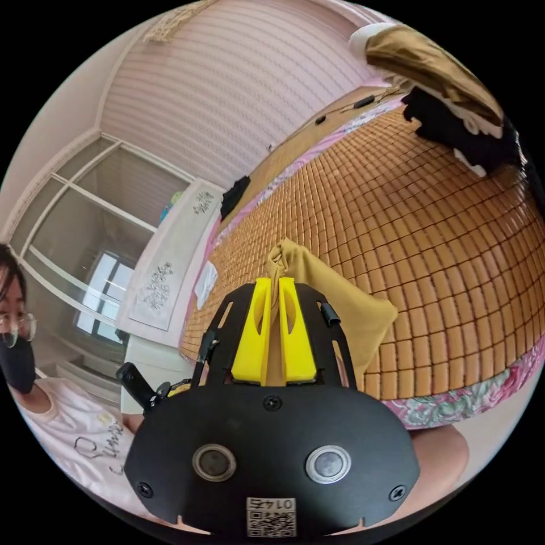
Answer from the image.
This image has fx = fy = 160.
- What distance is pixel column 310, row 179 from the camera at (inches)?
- 20.4 inches.
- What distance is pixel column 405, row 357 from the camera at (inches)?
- 5.9 inches.
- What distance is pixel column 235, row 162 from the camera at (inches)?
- 58.4 inches.
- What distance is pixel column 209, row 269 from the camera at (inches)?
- 37.5 inches.
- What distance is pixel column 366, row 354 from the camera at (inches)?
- 7.4 inches.
